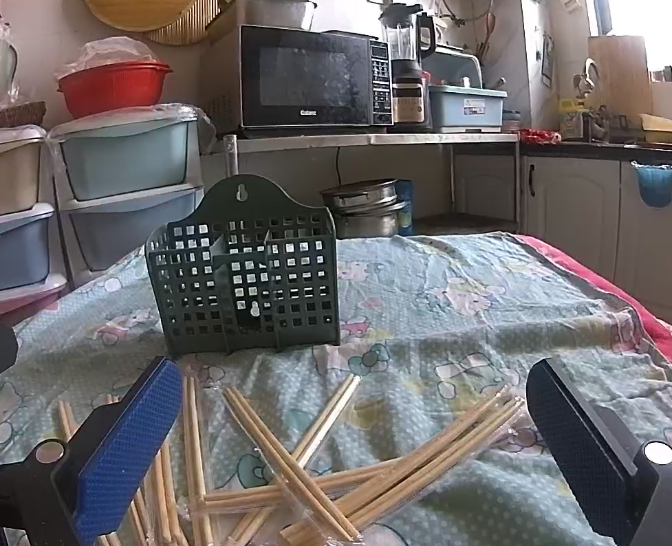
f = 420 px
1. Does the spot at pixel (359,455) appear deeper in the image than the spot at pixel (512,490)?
Yes
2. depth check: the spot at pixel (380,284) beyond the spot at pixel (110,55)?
No
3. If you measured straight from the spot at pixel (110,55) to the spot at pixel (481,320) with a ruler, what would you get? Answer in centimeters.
98.2 centimeters
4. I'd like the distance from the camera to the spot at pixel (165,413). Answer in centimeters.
10.4 centimeters
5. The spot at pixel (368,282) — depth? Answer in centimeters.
56.5 centimeters
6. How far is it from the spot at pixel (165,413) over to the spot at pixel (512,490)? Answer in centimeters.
17.7 centimeters
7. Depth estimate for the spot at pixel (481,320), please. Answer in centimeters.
42.2 centimeters
